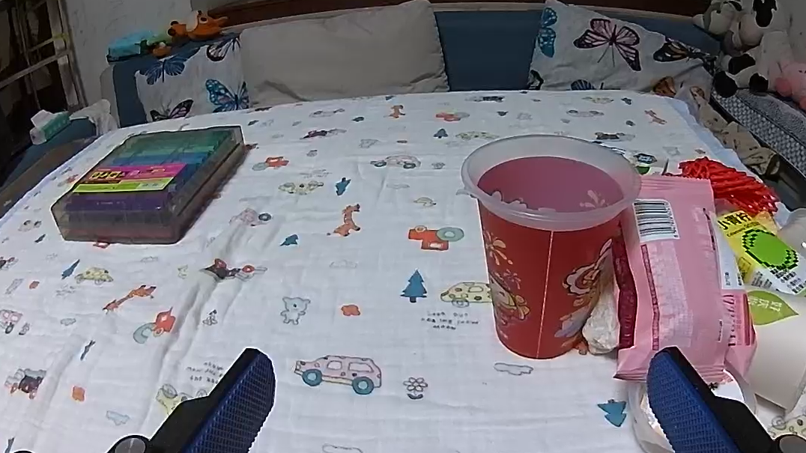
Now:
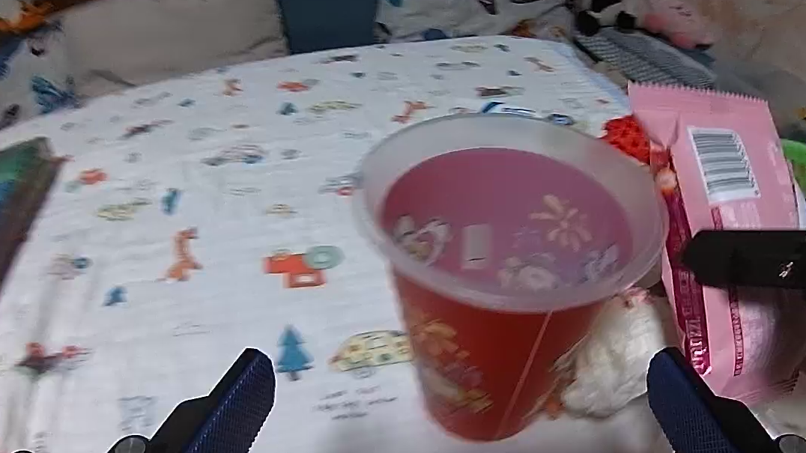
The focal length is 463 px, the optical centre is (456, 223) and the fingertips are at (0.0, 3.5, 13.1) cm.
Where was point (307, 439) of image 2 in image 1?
[410, 335]
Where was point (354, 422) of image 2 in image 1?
[445, 331]
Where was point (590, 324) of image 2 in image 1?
[588, 256]
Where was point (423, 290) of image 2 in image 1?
[491, 216]
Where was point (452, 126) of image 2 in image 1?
[545, 141]
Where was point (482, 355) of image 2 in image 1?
[519, 263]
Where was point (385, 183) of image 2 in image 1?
[486, 168]
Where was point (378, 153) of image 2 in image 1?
[486, 149]
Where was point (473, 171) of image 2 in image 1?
[544, 170]
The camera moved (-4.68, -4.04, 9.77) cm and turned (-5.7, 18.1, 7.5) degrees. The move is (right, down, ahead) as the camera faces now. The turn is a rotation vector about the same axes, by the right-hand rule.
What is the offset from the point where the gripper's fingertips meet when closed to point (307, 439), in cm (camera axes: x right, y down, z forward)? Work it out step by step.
In image 1: (410, 335)
Lens distortion: too large to triangulate
Estimated depth ≈ 17.7 cm
Right of the camera ≈ -6.4 cm
Down from the camera ≈ 9.4 cm
From the fingertips = (right, down, depth) - fingertips = (-6.4, 9.4, 17.7) - (0.0, 3.5, 13.1) = (-6.4, 5.9, 4.6) cm
Would the fingertips close on that exact spot? no
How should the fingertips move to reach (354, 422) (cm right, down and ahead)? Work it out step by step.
In image 1: (445, 331)
Lens distortion: too large to triangulate
Estimated depth ≈ 18.6 cm
Right of the camera ≈ -4.4 cm
Down from the camera ≈ 8.7 cm
From the fingertips = (right, down, depth) - fingertips = (-4.4, 8.7, 18.6) - (0.0, 3.5, 13.1) = (-4.4, 5.2, 5.5) cm
Would the fingertips close on that exact spot? no
